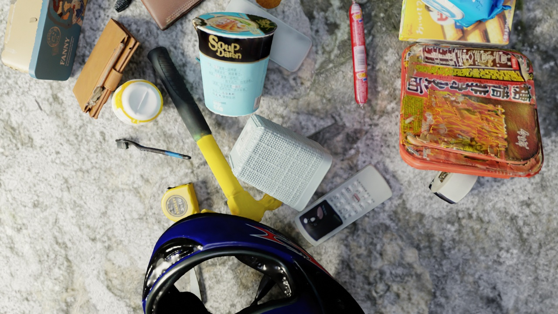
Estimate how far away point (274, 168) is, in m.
0.51
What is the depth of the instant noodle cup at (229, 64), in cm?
54.9
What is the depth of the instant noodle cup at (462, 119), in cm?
51.4
